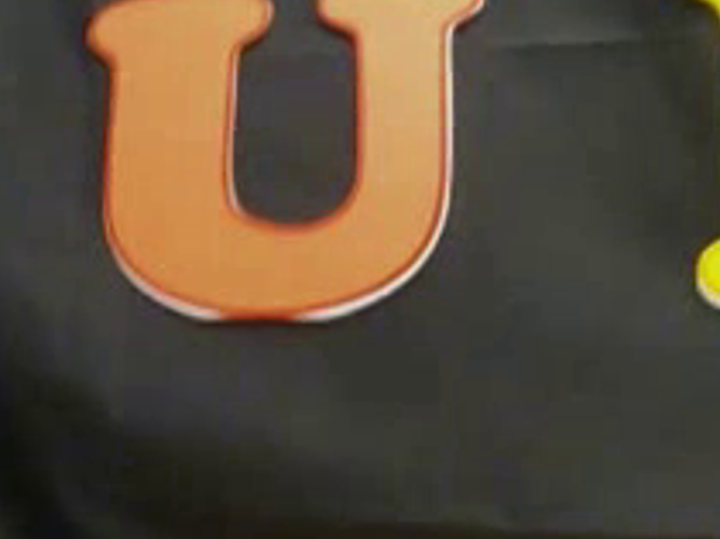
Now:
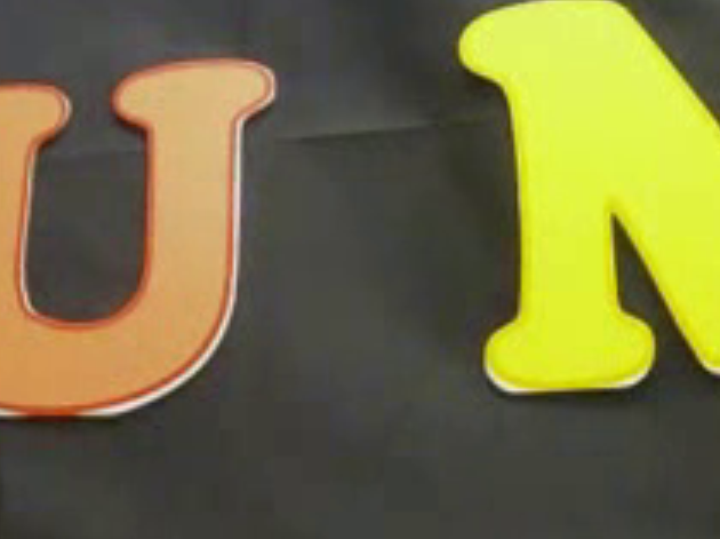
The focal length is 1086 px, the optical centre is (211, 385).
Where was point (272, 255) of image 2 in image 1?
[485, 162]
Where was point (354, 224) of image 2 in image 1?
[568, 134]
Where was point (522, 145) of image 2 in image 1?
out of view
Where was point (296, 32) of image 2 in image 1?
out of view
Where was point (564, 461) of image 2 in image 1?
out of view
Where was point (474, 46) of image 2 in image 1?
out of view
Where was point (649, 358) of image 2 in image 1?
out of view
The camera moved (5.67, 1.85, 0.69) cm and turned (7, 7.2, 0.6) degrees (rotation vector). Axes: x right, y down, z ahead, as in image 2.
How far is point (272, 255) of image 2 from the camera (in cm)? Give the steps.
In image 1: (485, 162)
Lens distortion: too large to triangulate
Depth by eye ~ 76.7 cm
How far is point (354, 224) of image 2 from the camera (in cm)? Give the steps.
In image 1: (568, 134)
Lens distortion: too large to triangulate
Depth by eye ~ 74.6 cm
